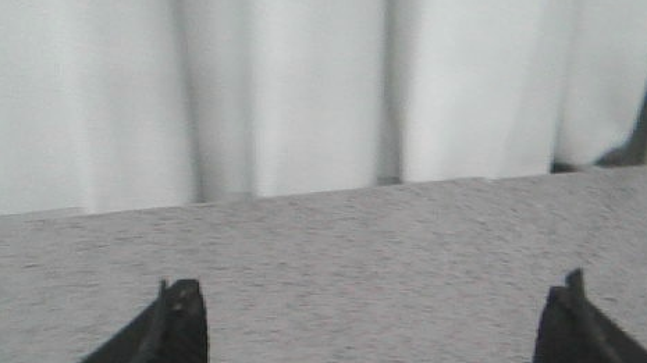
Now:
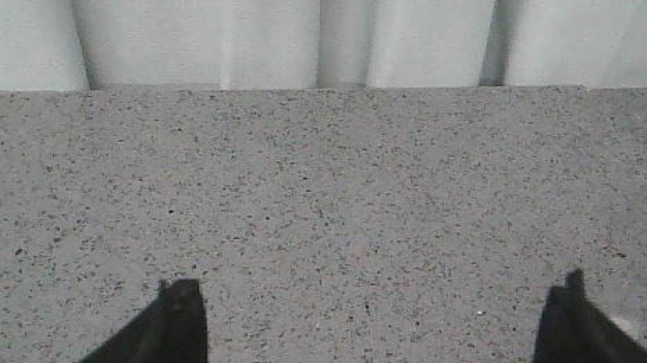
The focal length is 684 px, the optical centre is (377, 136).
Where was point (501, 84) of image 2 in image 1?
[398, 182]
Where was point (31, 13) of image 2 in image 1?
out of view
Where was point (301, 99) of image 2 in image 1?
[176, 217]
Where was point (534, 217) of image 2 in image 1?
[435, 329]
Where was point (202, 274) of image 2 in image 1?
out of view
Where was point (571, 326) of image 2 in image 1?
on the gripper
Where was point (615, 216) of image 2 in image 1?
[521, 319]
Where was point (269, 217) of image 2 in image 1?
hidden
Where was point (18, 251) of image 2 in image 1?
out of view
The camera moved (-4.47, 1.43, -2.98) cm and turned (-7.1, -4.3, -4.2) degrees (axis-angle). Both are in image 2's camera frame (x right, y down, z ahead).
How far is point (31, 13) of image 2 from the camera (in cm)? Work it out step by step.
In image 1: out of view, so can't triangulate
Depth ≈ 42.1 cm
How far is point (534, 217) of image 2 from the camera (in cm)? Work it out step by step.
In image 1: (435, 329)
Lens distortion: small
Without the rotation = (435, 329) rotated by (7.1, 4.3, 4.2) degrees = (474, 247)
Disparity in x = 474 - 534 = -60 px
Pixels from centre = 474 - 377 = 97 px
Depth = (focal length × move right - pixels from centre × move ahead) / disparity = (684 × (-4.47) - 97 × (-2.98)) / (-60) = (-3057.48 - (-289.06)) / (-60) = -2768.42 / (-60) = 46.1 cm
